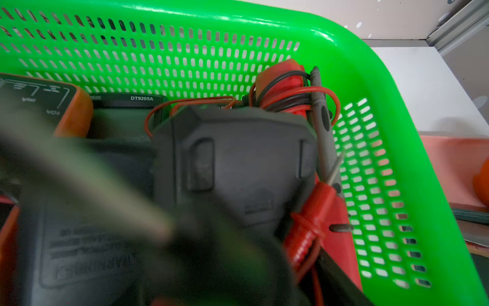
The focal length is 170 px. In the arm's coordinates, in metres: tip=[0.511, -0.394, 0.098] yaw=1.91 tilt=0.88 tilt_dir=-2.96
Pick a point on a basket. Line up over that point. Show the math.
Basket: pixel (191, 48)
Spot straight below the gripper: (241, 246)
Error right in the image ~ -0.043 m
Error up in the image ~ 0.146 m
Image right, in the arm's axes = (cos(yaw), sin(yaw)) = (cos(1.91), sin(1.91)) = (-0.333, 0.943)
Image up, in the arm's axes = (-sin(yaw), cos(yaw)) = (-0.943, -0.333)
Move = error right * image right + error up * image up = -0.043 * (-0.333, 0.943) + 0.146 * (-0.943, -0.333) = (-0.123, -0.089) m
New position = tip + move = (0.511, -0.394) + (-0.123, -0.089) = (0.388, -0.483) m
Distance to move = sqrt((-0.123)**2 + (-0.089)**2) = 0.152 m
Lined up before the move (within 0.02 m)? 0.152 >= 0.02, so no
